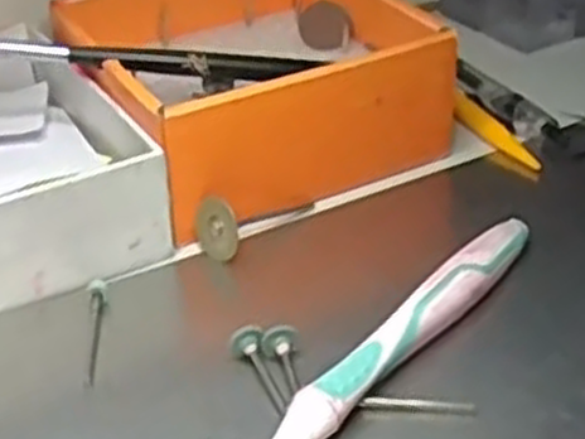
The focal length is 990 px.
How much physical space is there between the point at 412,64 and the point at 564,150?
0.07 metres

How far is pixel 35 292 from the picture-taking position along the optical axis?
1.024 ft

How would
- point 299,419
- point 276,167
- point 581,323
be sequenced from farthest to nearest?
point 276,167, point 581,323, point 299,419

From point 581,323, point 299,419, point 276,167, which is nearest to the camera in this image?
point 299,419

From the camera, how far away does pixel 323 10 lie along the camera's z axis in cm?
40.8

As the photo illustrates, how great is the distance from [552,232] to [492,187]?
43 mm

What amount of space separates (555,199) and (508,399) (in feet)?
0.36

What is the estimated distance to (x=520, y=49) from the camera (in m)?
0.47

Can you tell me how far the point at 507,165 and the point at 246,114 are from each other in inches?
4.44

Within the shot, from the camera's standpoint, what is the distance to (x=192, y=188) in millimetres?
328

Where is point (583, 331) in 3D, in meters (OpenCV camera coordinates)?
(0.086, 0.033, 0.298)

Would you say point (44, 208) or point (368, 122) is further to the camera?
point (368, 122)

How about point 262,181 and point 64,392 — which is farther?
point 262,181

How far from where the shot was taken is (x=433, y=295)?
0.29 metres

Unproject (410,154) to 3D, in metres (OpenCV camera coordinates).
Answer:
(0.044, -0.024, 0.374)

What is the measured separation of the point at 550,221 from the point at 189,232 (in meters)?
0.12

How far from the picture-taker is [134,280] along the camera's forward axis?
331mm

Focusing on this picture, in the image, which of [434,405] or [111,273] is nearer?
[434,405]

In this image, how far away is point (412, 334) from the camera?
278 millimetres

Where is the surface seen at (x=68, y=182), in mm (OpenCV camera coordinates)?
(-69, -11, 302)

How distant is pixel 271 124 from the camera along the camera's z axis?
331mm

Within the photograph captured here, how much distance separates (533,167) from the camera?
37.5 centimetres

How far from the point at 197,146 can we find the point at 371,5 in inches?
4.58
